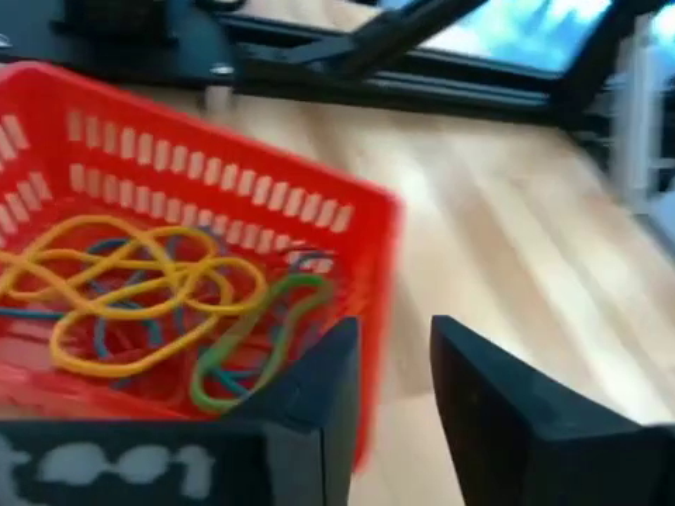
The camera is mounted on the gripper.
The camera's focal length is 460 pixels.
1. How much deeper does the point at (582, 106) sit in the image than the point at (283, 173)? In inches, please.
8.2
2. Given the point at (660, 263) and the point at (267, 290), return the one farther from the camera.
point at (660, 263)
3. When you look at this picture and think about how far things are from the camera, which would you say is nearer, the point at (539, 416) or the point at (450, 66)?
point at (539, 416)
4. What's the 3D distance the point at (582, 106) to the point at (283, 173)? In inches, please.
13.1
